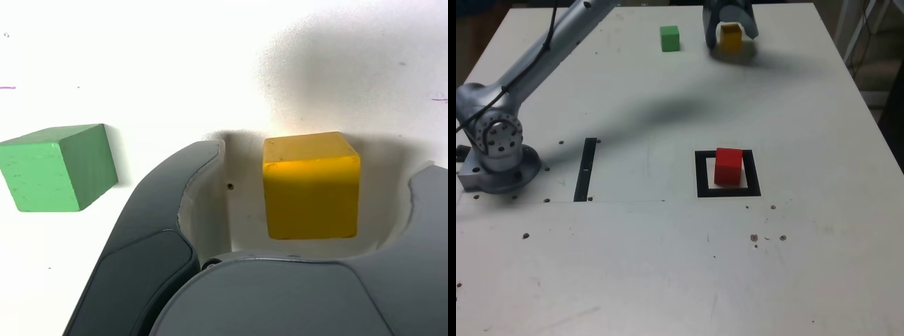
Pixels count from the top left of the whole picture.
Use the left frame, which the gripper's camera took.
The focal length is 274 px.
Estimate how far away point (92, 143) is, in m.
0.156
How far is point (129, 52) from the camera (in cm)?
14.9
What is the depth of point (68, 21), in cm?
14.8
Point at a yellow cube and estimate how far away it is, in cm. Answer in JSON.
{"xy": [310, 192], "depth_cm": 11.6}
